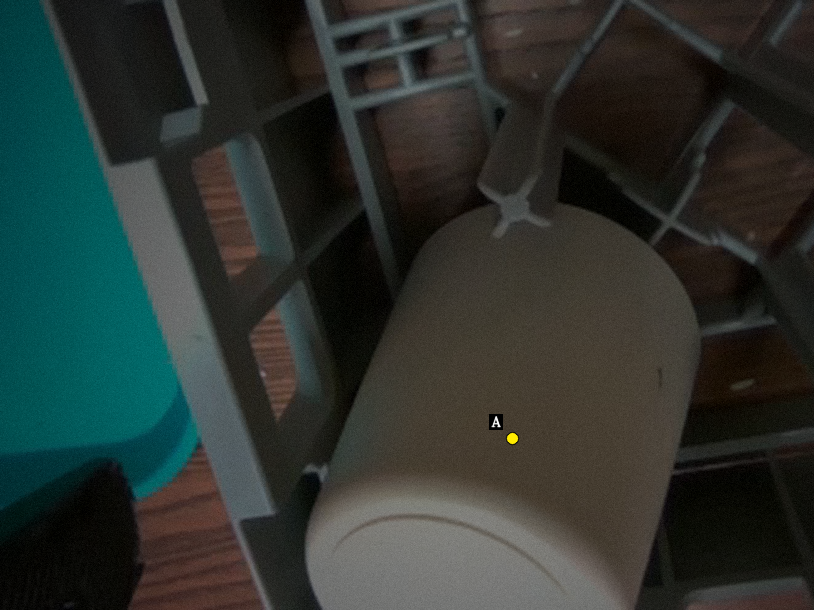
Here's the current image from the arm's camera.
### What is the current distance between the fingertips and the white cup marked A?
It's 38 mm.

